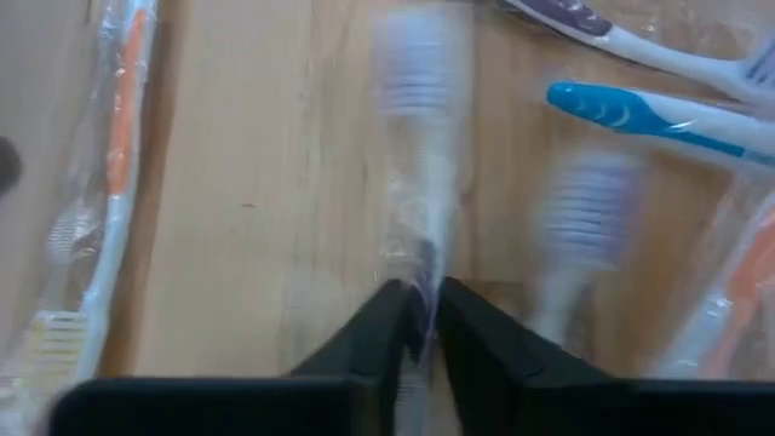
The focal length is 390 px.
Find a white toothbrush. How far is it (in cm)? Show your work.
Position in the image: (593, 199)
Edges: (543, 236), (619, 258)
Apparent size = √((619 − 543)² + (258 − 236)²) = 79 px
Physical size ≈ 1.9 cm
Distance from the camera = focal length × physical size ÷ apparent size = 390 × 1.9 ÷ 79 = 9.4 cm
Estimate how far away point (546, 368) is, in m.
0.060
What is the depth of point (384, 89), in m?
0.105
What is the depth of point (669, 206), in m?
0.097
